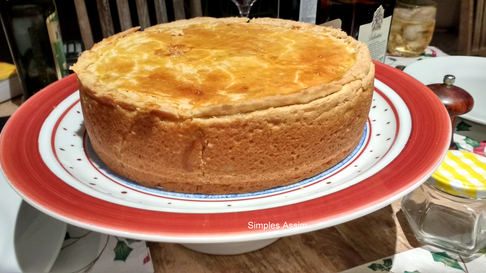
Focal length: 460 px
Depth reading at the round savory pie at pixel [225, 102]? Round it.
14 inches.
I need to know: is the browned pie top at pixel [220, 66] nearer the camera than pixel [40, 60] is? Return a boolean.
True
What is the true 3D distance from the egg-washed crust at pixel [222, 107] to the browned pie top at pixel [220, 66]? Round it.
3 inches.
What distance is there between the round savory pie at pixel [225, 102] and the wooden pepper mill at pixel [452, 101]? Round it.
10 inches.
